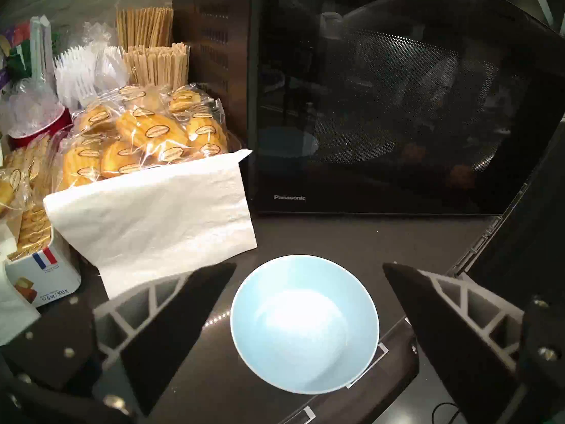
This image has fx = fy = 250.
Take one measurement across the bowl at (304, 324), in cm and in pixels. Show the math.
True size ~ 11.9 cm
Opposite edges: (233, 297), (375, 351)
Size in pixels = sqrt((375 - 233)**2 + (351 - 297)**2) = 152 px
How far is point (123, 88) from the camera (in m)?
0.247
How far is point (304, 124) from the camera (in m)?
0.266
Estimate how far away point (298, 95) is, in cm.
25.0
